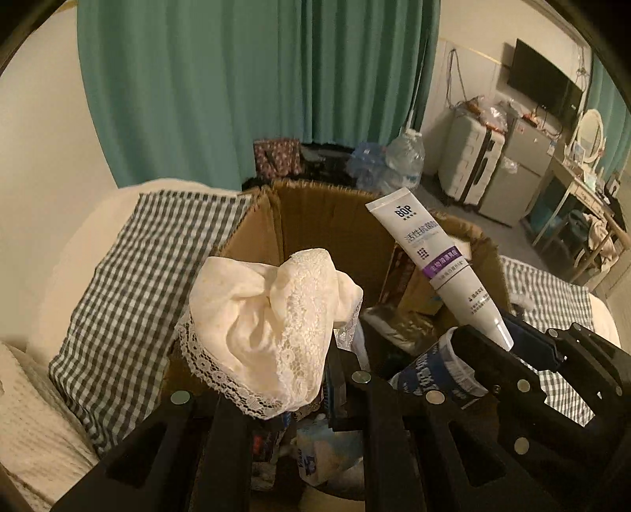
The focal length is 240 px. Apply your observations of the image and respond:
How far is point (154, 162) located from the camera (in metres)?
0.602

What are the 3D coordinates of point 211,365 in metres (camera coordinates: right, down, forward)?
(-0.028, 0.029, 0.065)

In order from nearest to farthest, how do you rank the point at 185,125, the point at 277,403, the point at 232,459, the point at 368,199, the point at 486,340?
the point at 232,459 → the point at 277,403 → the point at 486,340 → the point at 368,199 → the point at 185,125

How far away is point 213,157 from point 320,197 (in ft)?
2.736

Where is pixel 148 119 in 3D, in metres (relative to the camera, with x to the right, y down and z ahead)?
(-0.459, -0.443, 0.497)

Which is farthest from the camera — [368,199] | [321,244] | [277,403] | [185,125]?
[185,125]

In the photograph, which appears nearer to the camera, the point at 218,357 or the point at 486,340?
the point at 218,357

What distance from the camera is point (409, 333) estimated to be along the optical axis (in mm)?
236

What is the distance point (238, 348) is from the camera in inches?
2.62

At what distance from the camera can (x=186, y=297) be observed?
0.990ft

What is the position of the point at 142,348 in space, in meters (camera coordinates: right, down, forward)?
(-0.212, 0.103, 0.255)

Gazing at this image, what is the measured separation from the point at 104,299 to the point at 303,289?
38.3cm

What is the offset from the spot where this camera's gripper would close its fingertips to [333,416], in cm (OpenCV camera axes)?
(0.9, 1.2, -6.4)

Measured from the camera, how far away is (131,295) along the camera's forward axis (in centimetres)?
29.7

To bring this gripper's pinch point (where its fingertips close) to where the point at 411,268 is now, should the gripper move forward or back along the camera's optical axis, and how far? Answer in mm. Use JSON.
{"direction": "forward", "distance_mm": 77}

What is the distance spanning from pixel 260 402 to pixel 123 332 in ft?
1.041

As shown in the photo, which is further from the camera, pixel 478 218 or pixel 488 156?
pixel 478 218

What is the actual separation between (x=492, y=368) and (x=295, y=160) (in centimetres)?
154.8

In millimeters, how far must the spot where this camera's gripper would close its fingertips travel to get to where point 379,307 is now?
166

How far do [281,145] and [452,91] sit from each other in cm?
129.4

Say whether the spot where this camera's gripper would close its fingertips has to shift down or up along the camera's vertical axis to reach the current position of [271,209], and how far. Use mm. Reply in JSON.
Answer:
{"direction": "up", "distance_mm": 91}

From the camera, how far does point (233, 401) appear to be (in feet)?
0.213

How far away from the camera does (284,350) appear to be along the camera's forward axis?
6.7 cm

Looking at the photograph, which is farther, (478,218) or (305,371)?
(478,218)

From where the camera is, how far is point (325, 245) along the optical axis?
256 millimetres

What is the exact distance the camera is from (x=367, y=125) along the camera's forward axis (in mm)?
1606

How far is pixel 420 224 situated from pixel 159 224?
40.7 centimetres
